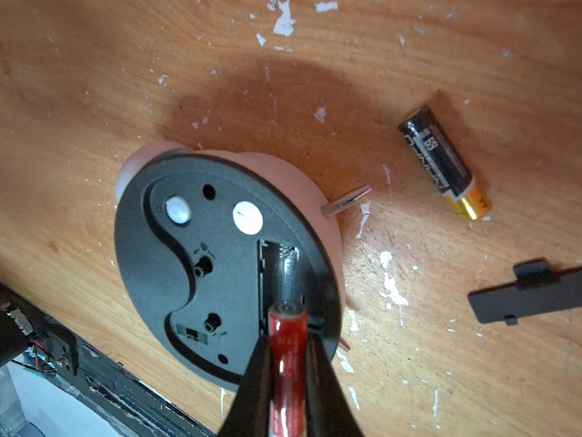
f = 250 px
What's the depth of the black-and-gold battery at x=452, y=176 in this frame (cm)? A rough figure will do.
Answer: About 10 centimeters.
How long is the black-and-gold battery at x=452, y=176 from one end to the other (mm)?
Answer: About 49 millimeters.
